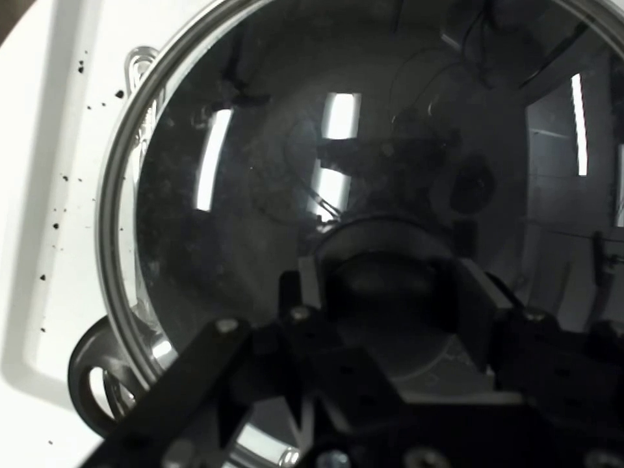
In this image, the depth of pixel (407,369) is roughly 0.16 m.
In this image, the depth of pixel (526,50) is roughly 0.20 m.
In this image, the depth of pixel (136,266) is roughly 0.22 m.
